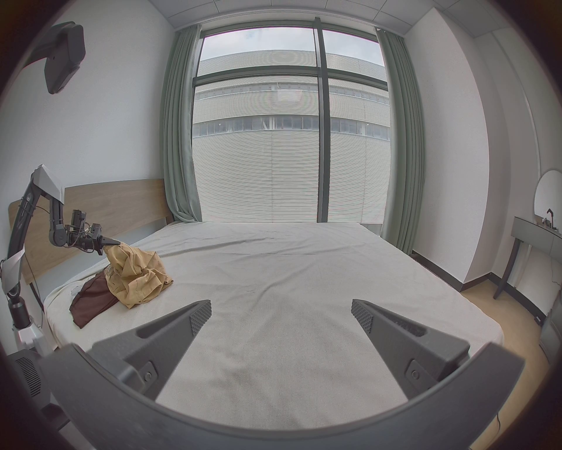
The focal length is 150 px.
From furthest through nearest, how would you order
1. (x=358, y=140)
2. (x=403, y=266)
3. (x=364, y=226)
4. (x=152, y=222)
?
(x=364, y=226) → (x=358, y=140) → (x=152, y=222) → (x=403, y=266)

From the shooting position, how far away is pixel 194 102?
4.047 feet

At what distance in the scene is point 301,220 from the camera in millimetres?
1623

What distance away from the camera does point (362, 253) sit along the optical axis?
795 millimetres

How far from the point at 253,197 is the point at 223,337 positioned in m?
1.347

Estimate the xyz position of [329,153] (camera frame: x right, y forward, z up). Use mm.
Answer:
(464, 1330, 688)

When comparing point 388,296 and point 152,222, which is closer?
point 388,296

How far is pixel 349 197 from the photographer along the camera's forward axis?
146.2 centimetres

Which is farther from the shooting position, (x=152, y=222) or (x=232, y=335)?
(x=152, y=222)

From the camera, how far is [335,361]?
26.3 centimetres

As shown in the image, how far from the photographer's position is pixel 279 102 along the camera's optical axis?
50.88 inches

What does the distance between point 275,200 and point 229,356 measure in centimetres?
140.0

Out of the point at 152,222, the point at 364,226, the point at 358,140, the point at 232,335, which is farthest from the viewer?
the point at 364,226

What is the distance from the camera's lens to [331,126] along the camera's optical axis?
1287mm

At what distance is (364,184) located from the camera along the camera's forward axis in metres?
1.420

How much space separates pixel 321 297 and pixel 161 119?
2050 mm

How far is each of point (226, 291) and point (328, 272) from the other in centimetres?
42.9

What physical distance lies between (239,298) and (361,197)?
1.486m

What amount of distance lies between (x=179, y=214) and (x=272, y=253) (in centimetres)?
116.3

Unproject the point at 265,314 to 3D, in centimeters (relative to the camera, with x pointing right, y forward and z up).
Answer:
(-4.7, 42.2, -27.2)

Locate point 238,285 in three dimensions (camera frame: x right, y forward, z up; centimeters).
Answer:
(-16.7, 55.7, -23.4)

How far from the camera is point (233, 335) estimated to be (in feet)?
1.126
